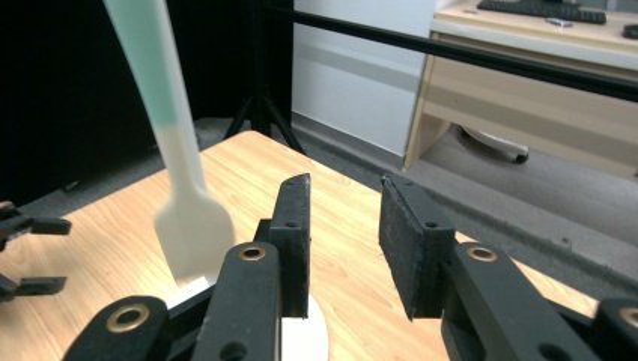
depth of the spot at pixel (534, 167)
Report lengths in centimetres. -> About 174 centimetres.
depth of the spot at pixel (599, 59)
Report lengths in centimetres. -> About 101 centimetres.
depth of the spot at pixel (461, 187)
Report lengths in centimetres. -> About 159 centimetres.
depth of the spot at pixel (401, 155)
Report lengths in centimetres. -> About 167 centimetres.
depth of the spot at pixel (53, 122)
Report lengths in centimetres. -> About 123 centimetres.
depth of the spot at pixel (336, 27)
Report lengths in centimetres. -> About 117 centimetres.
